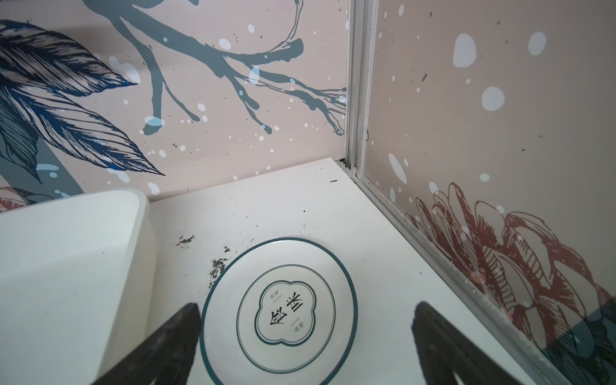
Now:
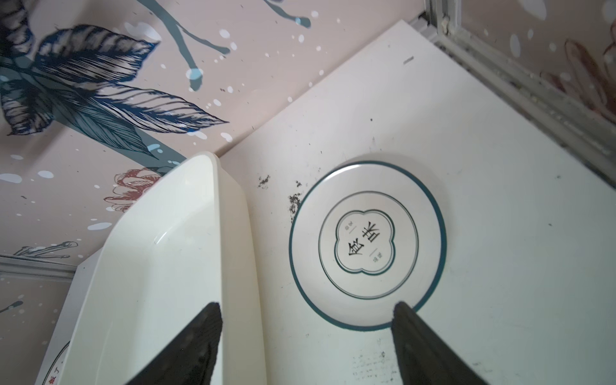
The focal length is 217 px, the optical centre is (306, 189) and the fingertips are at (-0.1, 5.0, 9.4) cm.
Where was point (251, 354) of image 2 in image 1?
out of view
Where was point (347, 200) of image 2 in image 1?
[276, 270]
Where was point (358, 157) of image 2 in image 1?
[291, 235]
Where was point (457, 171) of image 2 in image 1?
[364, 260]
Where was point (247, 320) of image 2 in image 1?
out of view
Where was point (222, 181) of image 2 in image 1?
[143, 225]
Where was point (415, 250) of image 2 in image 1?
[332, 321]
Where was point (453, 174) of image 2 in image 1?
[361, 261]
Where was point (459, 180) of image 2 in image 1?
[366, 269]
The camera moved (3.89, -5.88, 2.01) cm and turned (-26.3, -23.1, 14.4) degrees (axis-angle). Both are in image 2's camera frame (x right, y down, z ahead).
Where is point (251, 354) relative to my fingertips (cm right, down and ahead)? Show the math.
In image 1: out of view, so can't triangulate
Estimated depth ≈ 22.9 cm
Right of the camera ≈ -5.8 cm
Down from the camera ≈ 16.4 cm
Offset = (right, down, depth) - fingertips = (-5.8, 16.4, 22.9) - (-0.1, 5.0, 9.4) = (-5.7, 11.4, 13.5) cm
Between the fingers? no
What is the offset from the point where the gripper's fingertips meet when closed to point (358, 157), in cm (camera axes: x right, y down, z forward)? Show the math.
In image 1: (291, 235)
Lens distortion: small, but non-square pixels can throw off triangulation
Estimated depth ≈ 30.9 cm
Right of the camera ≈ 7.4 cm
Down from the camera ≈ -4.2 cm
Offset = (right, down, depth) - fingertips = (7.4, -4.2, 30.9) - (-0.1, 5.0, 9.4) = (7.5, -9.2, 21.5) cm
Between the fingers? no
